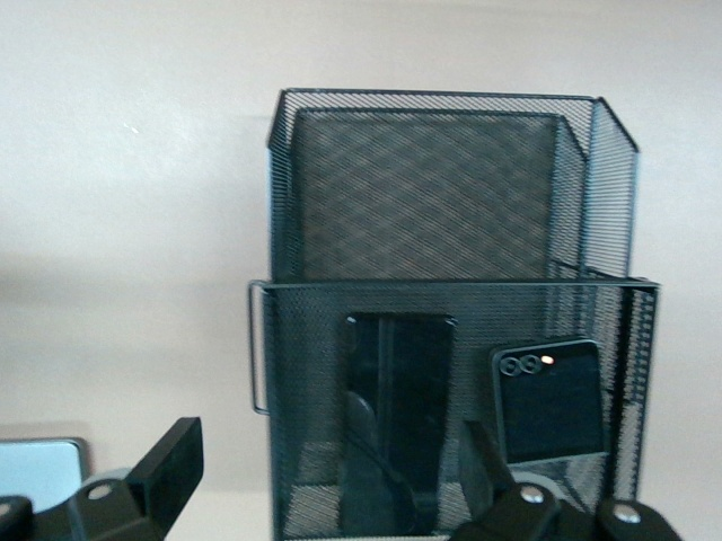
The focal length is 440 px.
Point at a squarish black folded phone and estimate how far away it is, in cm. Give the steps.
Location: (549, 400)
Opposite edges: (496, 407), (602, 396)
Size in pixels = sqrt((602 - 496)^2 + (407 - 396)^2) = 107 px
Actual size: about 7.1 cm
Depth = focal length * actual size / size in pixels = 440 * 7.1 / 107 = 29.2 cm
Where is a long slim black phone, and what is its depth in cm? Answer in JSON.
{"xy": [395, 424], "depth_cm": 29.5}
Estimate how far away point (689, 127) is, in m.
0.408
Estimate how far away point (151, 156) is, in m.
0.393
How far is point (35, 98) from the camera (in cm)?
38.2
